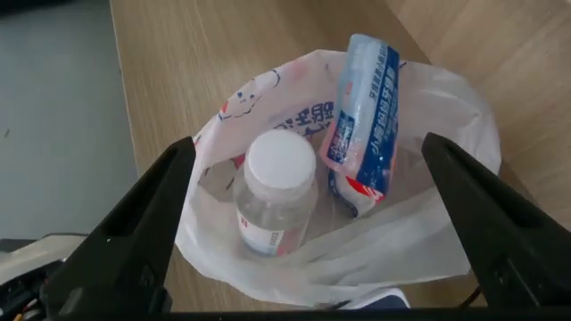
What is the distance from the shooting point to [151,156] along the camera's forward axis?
1.278 ft

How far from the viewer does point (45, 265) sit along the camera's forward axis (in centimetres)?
76.2

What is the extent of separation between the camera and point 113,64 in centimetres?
121.6

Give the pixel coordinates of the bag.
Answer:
[428, 259]

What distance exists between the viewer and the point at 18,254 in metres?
0.760

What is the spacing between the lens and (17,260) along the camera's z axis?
2.435 ft

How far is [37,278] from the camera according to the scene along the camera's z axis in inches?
29.08
